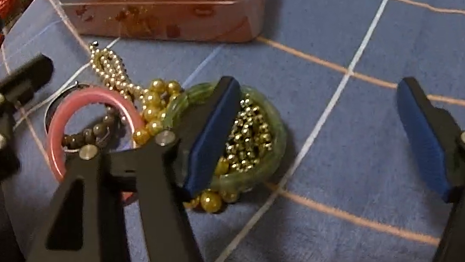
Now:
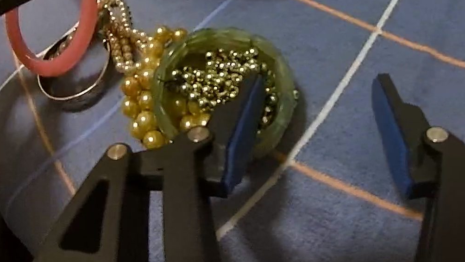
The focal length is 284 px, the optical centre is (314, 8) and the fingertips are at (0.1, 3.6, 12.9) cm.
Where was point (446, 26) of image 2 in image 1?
[413, 62]
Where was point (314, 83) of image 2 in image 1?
[296, 123]
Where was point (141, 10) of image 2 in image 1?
[136, 61]
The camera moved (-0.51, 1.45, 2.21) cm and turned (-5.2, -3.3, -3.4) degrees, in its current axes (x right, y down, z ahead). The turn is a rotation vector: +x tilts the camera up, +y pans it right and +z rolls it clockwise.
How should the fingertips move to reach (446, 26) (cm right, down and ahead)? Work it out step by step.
Match in image 1: (413, 62)
Lens distortion: too large to triangulate
Estimated depth ≈ 16.7 cm
Right of the camera ≈ 8.4 cm
Down from the camera ≈ 1.1 cm
Offset = (right, down, depth) - fingertips = (8.4, 1.1, 16.7) - (0.1, 3.6, 12.9) = (8.3, -2.5, 3.8) cm
Between the fingers? no
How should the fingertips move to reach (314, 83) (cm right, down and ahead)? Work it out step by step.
Match in image 1: (296, 123)
Lens distortion: too large to triangulate
Estimated depth ≈ 14.3 cm
Right of the camera = (x - centre x) × depth / focal length = (314 - 314) × 14.3 / 284 = 0.0 cm
Down from the camera = (y - centre y) × depth / focal length = (83 - 8) × 14.3 / 284 = 3.8 cm
Offset = (right, down, depth) - fingertips = (0.0, 3.8, 14.3) - (0.1, 3.6, 12.9) = (-0.1, 0.2, 1.4) cm
Between the fingers? maybe
